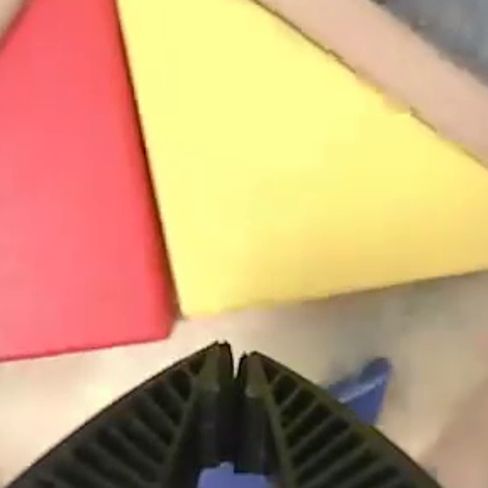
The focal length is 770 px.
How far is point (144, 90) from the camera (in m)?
0.125
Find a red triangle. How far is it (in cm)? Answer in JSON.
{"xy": [16, 248], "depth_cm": 13.0}
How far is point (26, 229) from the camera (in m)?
0.129
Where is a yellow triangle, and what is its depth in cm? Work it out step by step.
Position in the image: (302, 188)
Edges: (180, 304), (347, 69)
Span in pixels = sqrt((347 - 180)**2 + (304 - 69)**2) = 288 px
Physical span ~ 4.8 cm
Distance = focal length * physical span / span in pixels = 770 * 4.8 / 288 = 12.8 cm
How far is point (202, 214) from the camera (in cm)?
12.9
